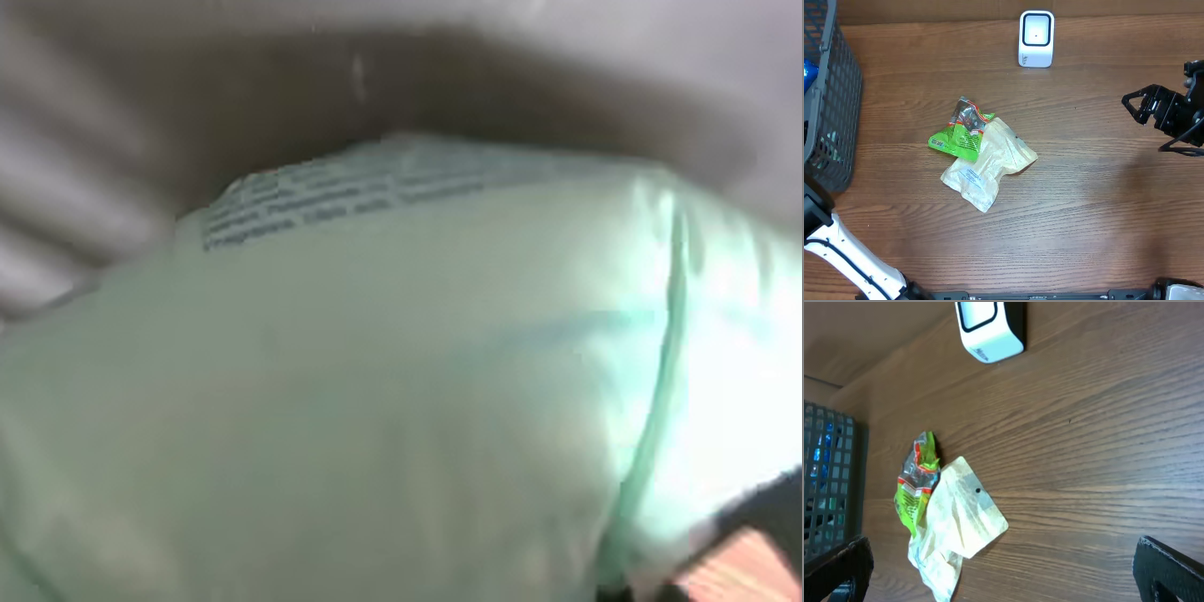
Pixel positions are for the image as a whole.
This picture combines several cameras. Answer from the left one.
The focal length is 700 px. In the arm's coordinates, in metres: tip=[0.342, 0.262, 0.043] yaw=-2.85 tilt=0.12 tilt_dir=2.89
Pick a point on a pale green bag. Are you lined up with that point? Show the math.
Pale green bag: at (368, 390)
Going straight down, the gripper lands at: (320, 257)
Offset right in the image ≈ 0.002 m
Offset up in the image ≈ 0.021 m (measured in the arm's xy plane; from this camera angle, the point appears below the landing spot)
Image right, in the arm's axes = (cos(yaw), sin(yaw)) = (cos(-2.85), sin(-2.85)) = (-0.958, -0.287)
Image up, in the arm's axes = (-sin(yaw), cos(yaw)) = (0.287, -0.958)
Move = offset right × image right + offset up × image up = 0.002 × (-0.958, -0.287) + 0.021 × (0.287, -0.958) = (0.004, -0.021) m
Target = tip + move = (0.342, 0.262) + (0.004, -0.021) = (0.346, 0.241) m
Distance to move = √(0.004² + (-0.021)²) = 0.021 m
Lined up (within 0.02 m)? 0.021 ≥ 0.02, so no
